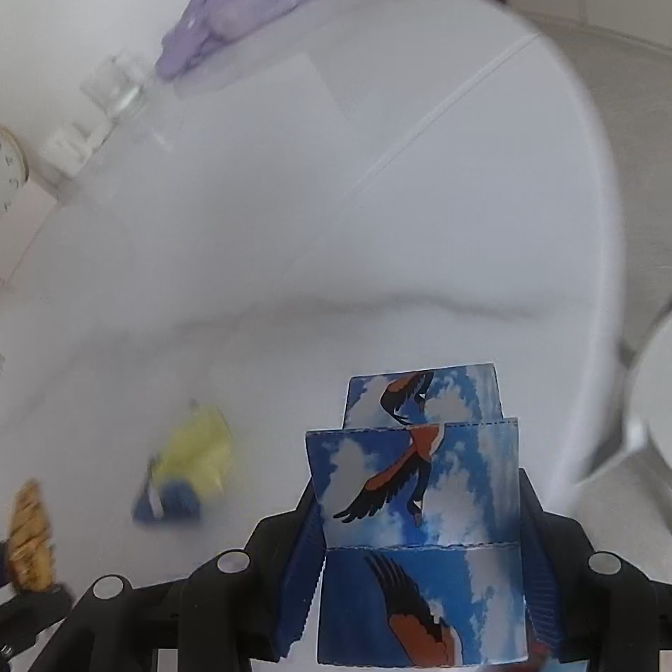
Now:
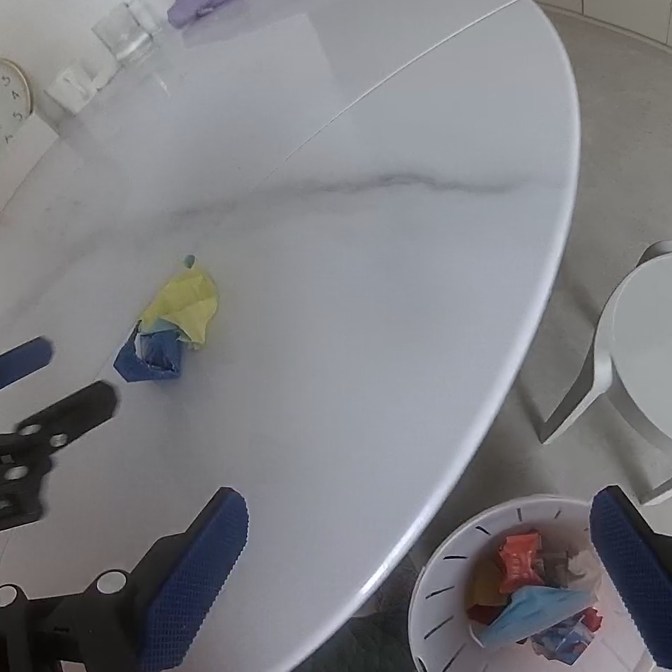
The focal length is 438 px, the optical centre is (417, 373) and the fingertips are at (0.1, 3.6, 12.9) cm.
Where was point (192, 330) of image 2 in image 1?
[206, 482]
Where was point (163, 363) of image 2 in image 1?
[181, 509]
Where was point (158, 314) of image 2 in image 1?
[168, 466]
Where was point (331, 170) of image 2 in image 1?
[340, 285]
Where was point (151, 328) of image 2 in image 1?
[162, 479]
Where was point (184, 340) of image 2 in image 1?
[199, 493]
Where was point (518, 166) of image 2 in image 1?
[544, 282]
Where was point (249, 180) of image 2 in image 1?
[252, 290]
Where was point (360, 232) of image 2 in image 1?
[378, 371]
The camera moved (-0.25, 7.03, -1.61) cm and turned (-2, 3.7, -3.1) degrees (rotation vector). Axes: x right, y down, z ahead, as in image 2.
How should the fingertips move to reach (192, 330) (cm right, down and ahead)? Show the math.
Match in image 1: (206, 482)
Lens distortion: too large to triangulate
Estimated depth ≈ 22.5 cm
Right of the camera ≈ -12.8 cm
Down from the camera ≈ -2.4 cm
Offset = (right, down, depth) - fingertips = (-12.8, -2.4, 22.5) - (0.1, 3.6, 12.9) = (-12.9, -6.0, 9.6) cm
Between the fingers? no
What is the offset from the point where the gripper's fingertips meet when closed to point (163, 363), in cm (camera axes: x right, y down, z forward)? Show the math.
Match in image 1: (181, 509)
Lens distortion: too large to triangulate
Estimated depth ≈ 23.0 cm
Right of the camera ≈ -15.2 cm
Down from the camera ≈ -0.6 cm
Offset = (right, down, depth) - fingertips = (-15.2, -0.6, 23.0) - (0.1, 3.6, 12.9) = (-15.3, -4.2, 10.1) cm
Between the fingers? no
